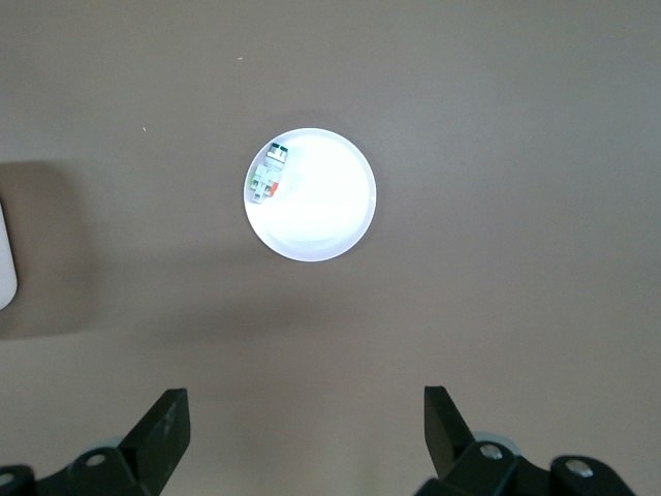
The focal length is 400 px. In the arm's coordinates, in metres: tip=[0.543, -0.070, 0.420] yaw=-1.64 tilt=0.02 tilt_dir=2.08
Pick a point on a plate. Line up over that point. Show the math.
Plate: at (324, 212)
Where the gripper would land: (328, 254)
Error right in the image ~ -0.005 m
Error up in the image ~ 0.060 m
Image right, in the arm's axes = (cos(yaw), sin(yaw)) = (cos(-1.64), sin(-1.64)) = (-0.069, -0.998)
Image up, in the arm's axes = (-sin(yaw), cos(yaw)) = (0.998, -0.069)
Move = error right * image right + error up * image up = -0.005 * (-0.069, -0.998) + 0.060 * (0.998, -0.069) = (0.060, 0.001) m
Target = tip + move = (0.543, -0.070) + (0.060, 0.001) = (0.603, -0.069) m
Distance to move = sqrt(0.060**2 + 0.001**2) = 0.060 m
Lined up to begin with (within 0.02 m)? 0.060 >= 0.02, so no
